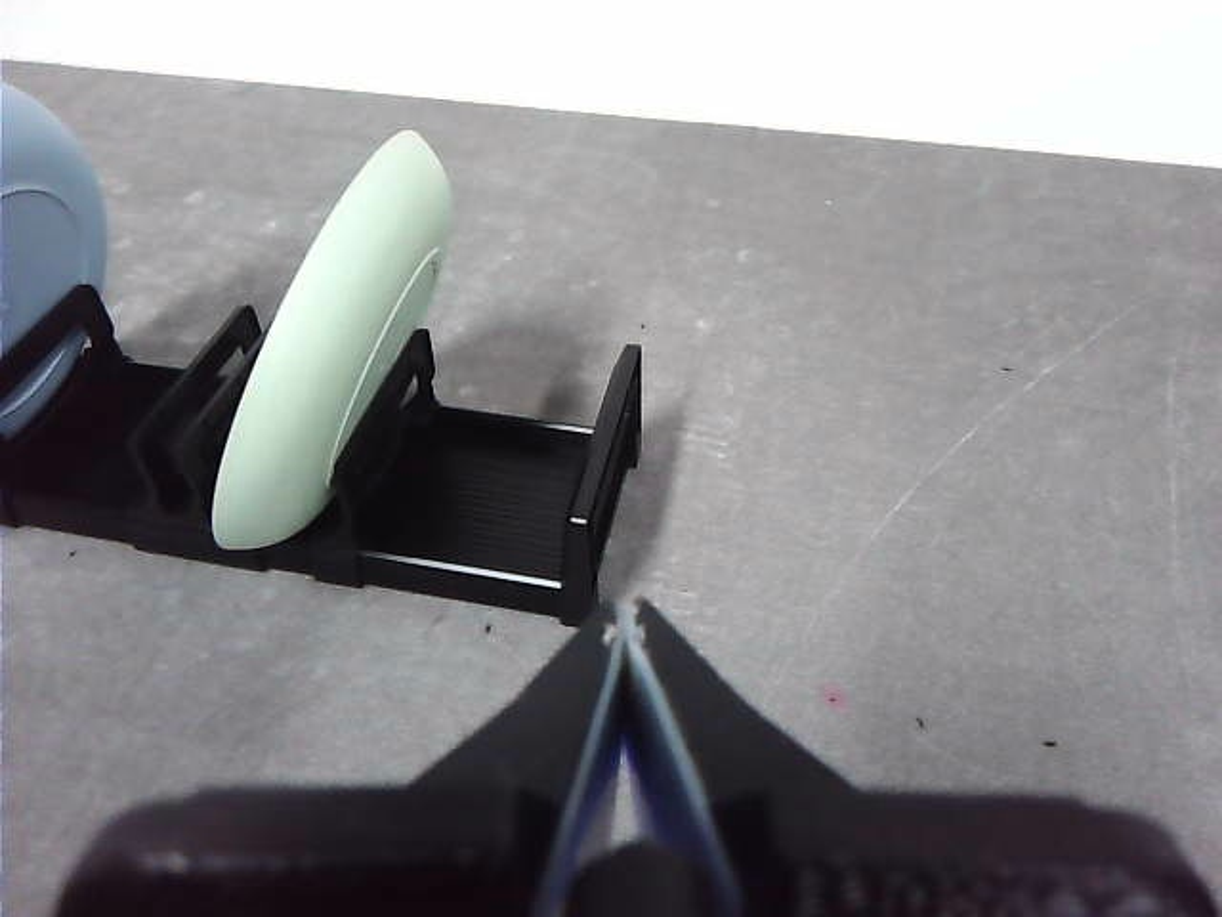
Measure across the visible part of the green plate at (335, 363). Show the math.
Actual span ≈ 18.0 cm
Edges: (229, 548), (433, 152)
Span in pixels = √((433 − 229)² + (548 − 152)²) = 445 px
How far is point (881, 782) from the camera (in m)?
0.36
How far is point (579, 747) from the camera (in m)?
0.09
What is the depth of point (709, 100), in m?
0.75
